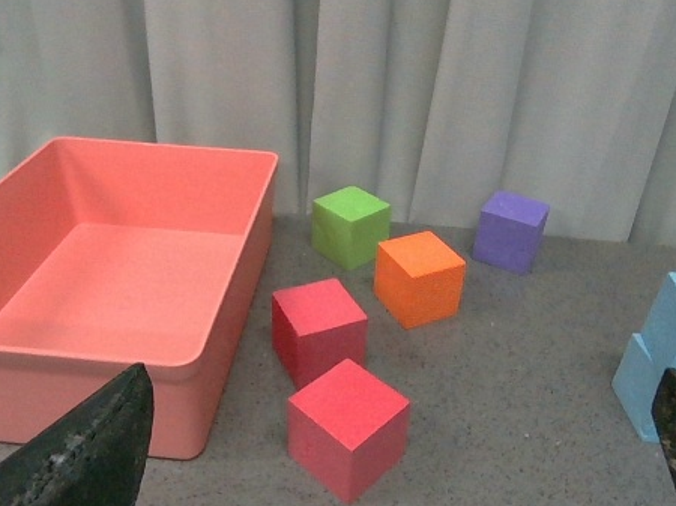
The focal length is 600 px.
the orange cube seen at (419, 275) along-axis offset from fingertips - 38 centimetres.
lateral correction for the orange cube seen at (419, 275) - 6 centimetres to the right.
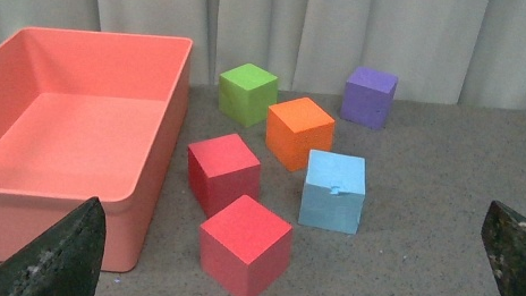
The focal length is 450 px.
the orange cube seen at (298, 126) along-axis offset from fingertips - 39 centimetres.
lateral correction for the orange cube seen at (298, 126) - 5 centimetres to the right.
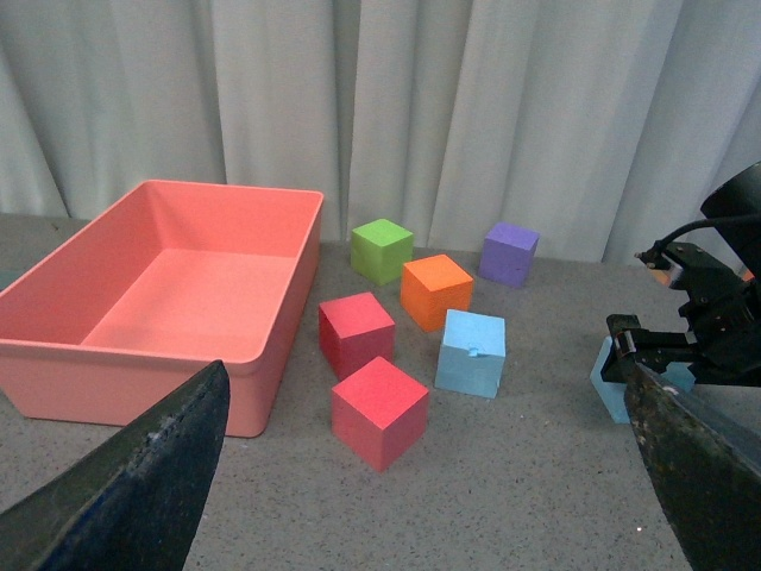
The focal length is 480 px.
the orange cube seen at (436, 286) along-axis offset from fingertips - 38 centimetres.
lateral correction for the orange cube seen at (436, 286) - 5 centimetres to the right.
